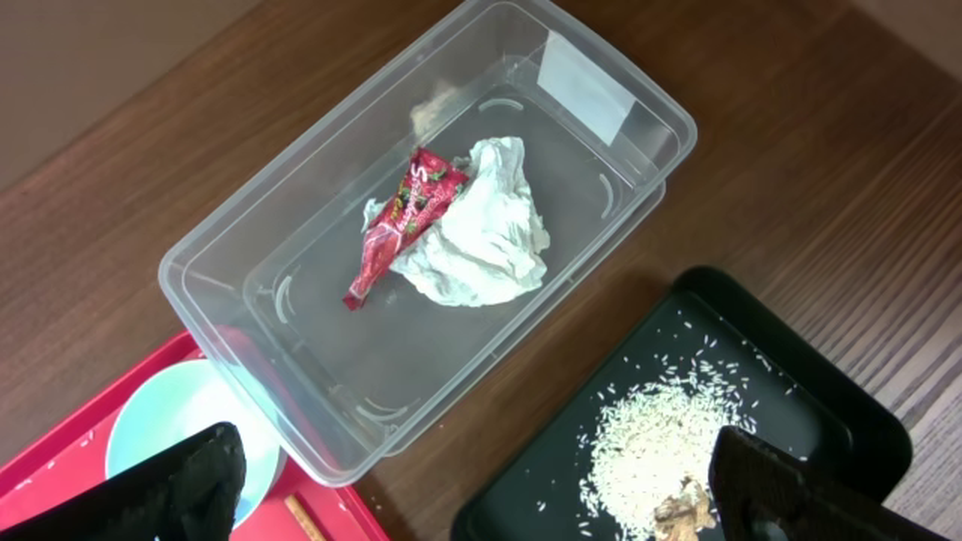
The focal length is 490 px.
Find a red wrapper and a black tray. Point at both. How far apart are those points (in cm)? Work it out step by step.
Red wrapper: at (432, 182), depth ≈ 38.0 cm
Black tray: at (827, 423), depth ≈ 36.1 cm
Offset across the image ≈ 34.9 cm
Depth offset = 38.0 - 36.1 = 1.9 cm
Total distance = √(offset across the image² + depth offset²) = √(34.9² + 1.9²) = 35.0 cm
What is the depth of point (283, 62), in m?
0.465
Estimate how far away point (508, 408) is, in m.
0.374
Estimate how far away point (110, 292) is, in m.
0.412
